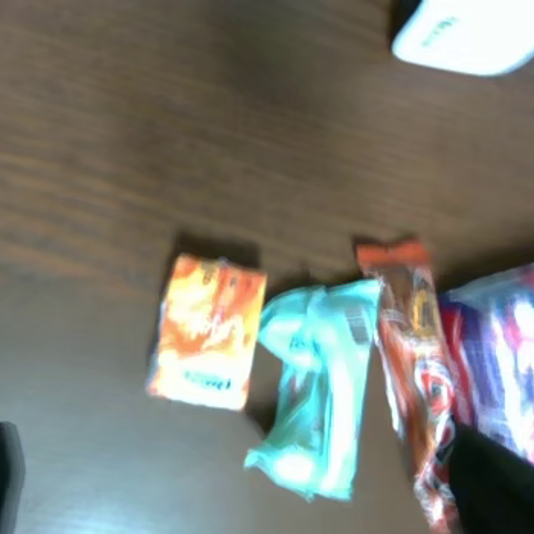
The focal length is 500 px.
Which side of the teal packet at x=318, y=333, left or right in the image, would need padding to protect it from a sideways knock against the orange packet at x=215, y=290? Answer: Left
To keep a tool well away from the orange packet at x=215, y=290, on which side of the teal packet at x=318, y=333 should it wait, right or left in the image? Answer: Right
